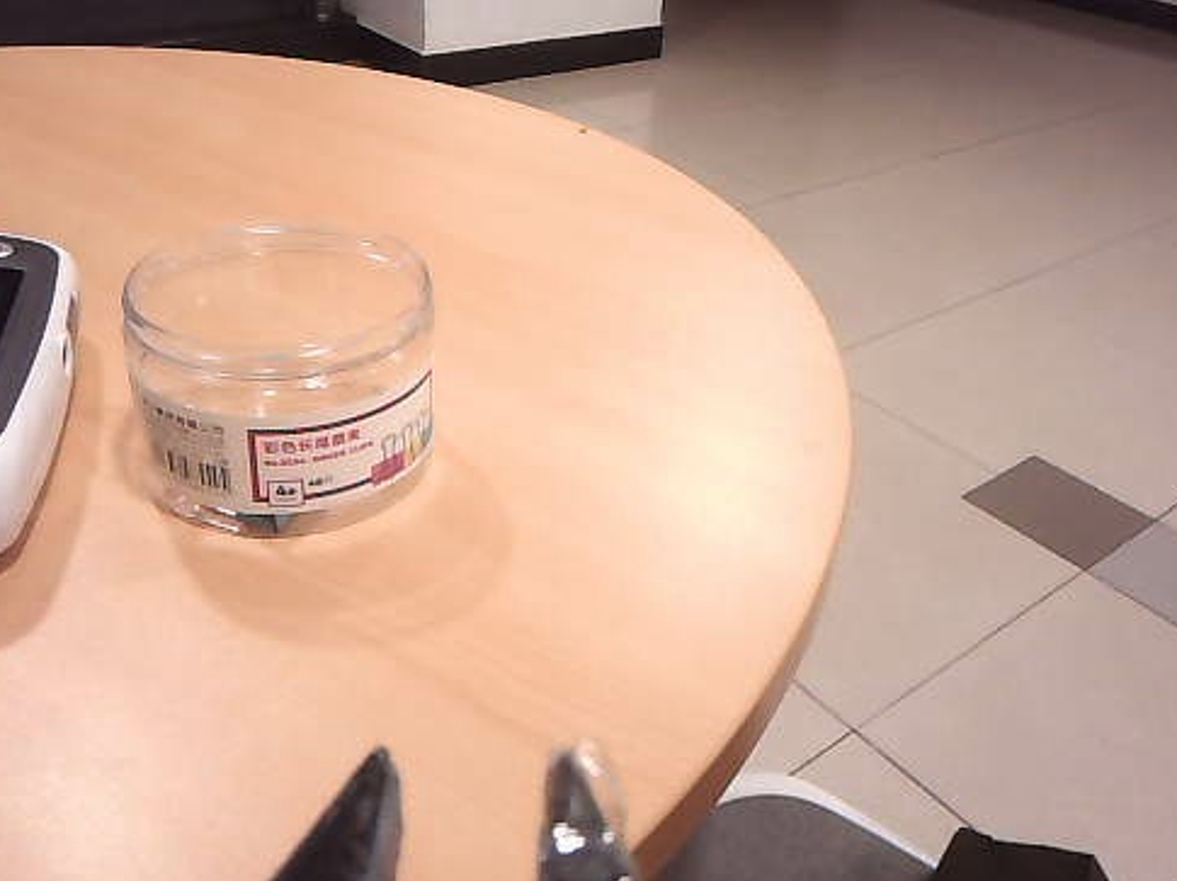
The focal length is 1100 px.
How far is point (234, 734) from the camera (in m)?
0.283
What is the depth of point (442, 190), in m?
0.607
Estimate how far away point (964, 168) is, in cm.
281.9
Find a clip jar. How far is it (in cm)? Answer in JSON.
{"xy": [256, 459], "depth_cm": 33.5}
